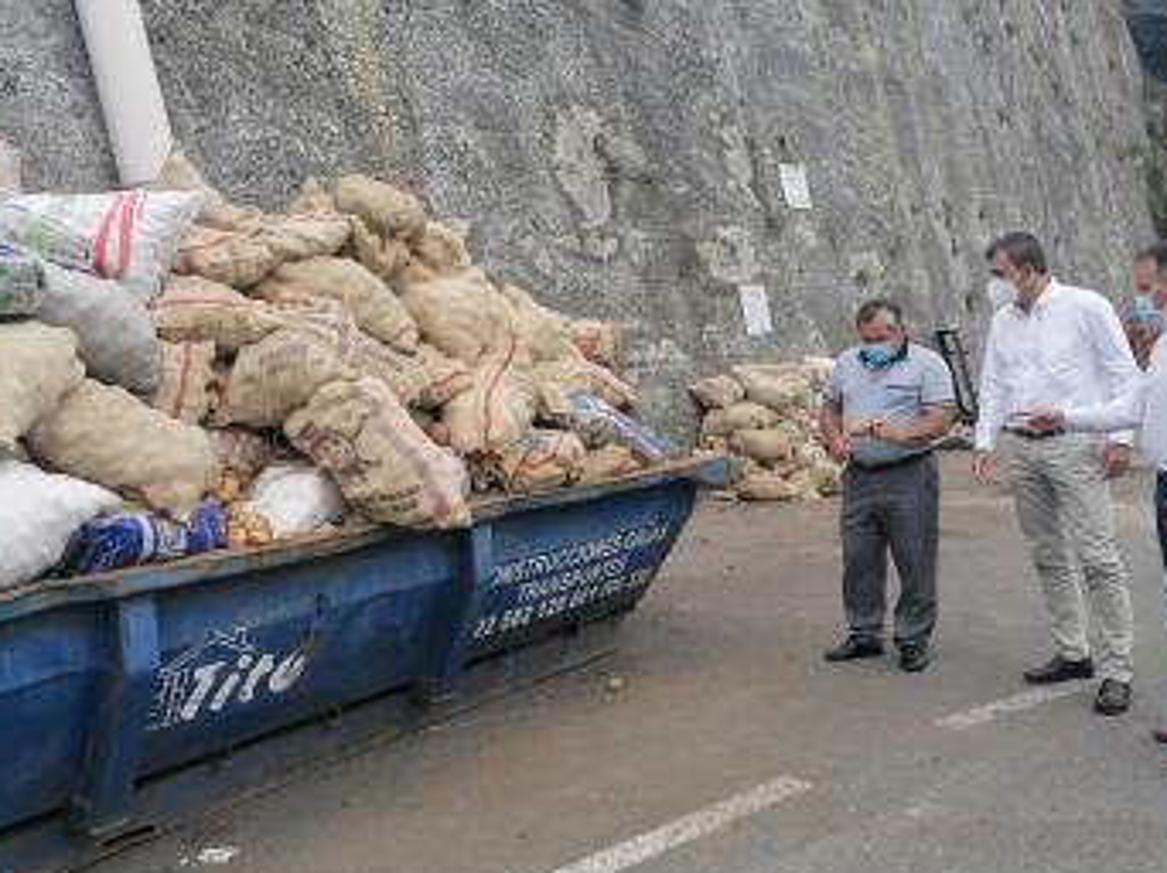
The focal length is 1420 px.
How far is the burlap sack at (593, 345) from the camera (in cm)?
740.6
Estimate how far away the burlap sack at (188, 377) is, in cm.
497.3
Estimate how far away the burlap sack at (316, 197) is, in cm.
637.5
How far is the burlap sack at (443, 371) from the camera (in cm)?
566.0
